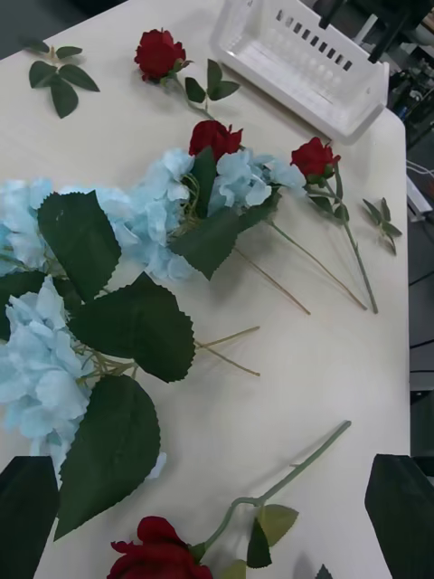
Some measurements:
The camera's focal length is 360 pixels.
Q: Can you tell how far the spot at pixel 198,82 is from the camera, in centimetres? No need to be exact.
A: 67 centimetres.
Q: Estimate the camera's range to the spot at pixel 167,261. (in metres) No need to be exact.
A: 0.42 metres.
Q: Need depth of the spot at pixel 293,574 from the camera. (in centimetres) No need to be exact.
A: 32 centimetres.
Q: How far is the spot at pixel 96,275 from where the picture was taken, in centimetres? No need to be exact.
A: 26 centimetres.
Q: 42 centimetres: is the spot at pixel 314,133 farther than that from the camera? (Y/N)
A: Y.
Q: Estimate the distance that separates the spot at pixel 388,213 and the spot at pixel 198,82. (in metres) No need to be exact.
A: 0.46 metres.
